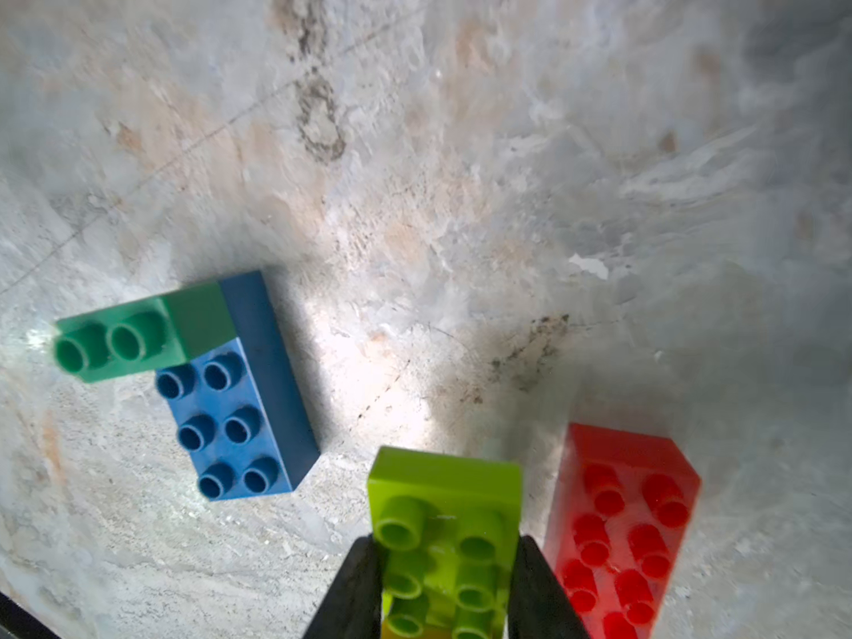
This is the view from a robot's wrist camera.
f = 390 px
The lime green lego brick near (445, 503) less wide than 1.5 centimeters?
1. No
2. Yes
Answer: 1
Could you estimate how far the lime green lego brick near (445, 503) is from the camera?
1. 2.4 centimeters
2. 8.3 centimeters
3. 4.5 centimeters
Answer: 2
Work out how far the blue brick near (231, 396) is from the camera's viewpoint.
1. 11.2 centimeters
2. 2.5 centimeters
3. 5.3 centimeters
Answer: 1
